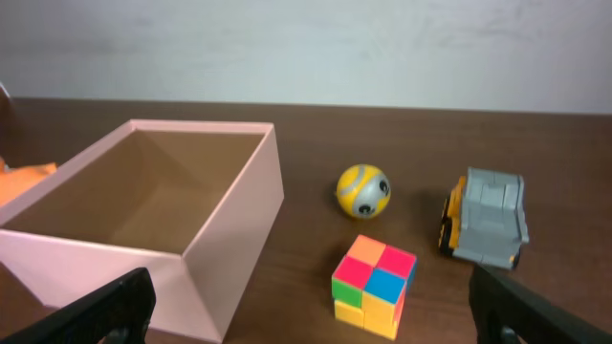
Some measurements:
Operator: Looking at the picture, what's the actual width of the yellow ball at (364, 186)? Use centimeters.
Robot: Approximately 5.6 centimeters.
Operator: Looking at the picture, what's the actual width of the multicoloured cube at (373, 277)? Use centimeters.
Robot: Approximately 5.2 centimeters.
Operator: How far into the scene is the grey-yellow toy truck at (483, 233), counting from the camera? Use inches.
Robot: 9.7 inches, roughly.
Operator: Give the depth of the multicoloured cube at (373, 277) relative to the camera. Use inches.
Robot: Close to 9.0 inches.
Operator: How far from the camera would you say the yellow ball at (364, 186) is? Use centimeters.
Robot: 31.9 centimeters from the camera.
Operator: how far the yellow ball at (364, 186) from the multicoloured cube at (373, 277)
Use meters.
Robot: They're about 0.110 meters apart.
